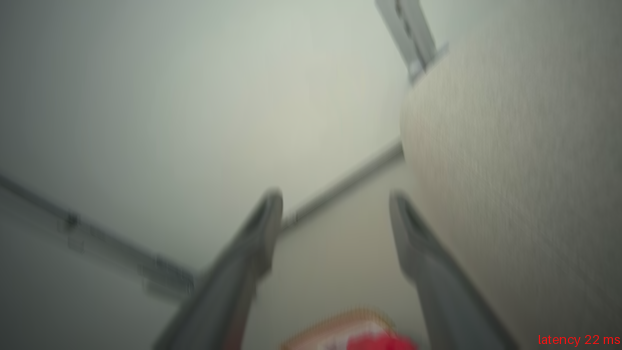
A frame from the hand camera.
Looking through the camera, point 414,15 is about 22.2 inches away.
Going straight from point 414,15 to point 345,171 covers 16.2 inches.
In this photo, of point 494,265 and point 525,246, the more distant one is point 494,265.
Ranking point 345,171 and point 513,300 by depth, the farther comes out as point 345,171.
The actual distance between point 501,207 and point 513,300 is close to 3.3 inches.
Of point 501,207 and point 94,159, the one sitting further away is point 94,159.
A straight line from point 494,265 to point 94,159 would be 33.3 inches long.
